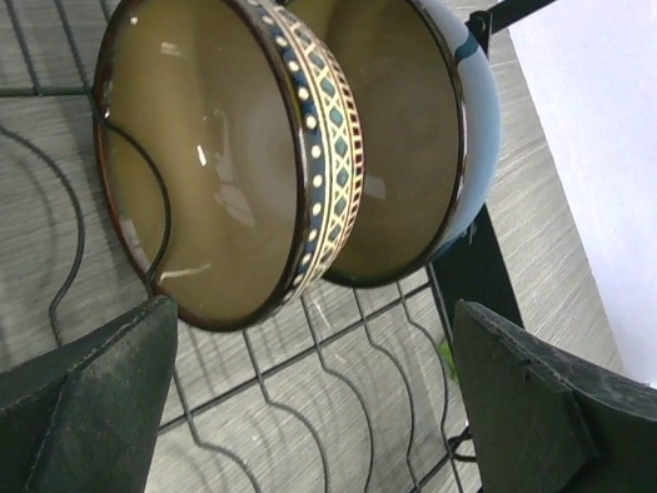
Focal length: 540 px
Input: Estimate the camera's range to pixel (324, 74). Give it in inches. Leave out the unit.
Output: 5.7
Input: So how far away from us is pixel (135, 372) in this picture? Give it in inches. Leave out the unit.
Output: 4.5
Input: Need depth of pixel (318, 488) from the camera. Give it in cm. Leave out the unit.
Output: 25.9
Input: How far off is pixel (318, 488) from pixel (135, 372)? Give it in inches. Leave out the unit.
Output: 6.8
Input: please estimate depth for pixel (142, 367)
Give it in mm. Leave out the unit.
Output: 119
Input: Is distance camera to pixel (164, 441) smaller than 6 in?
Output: no
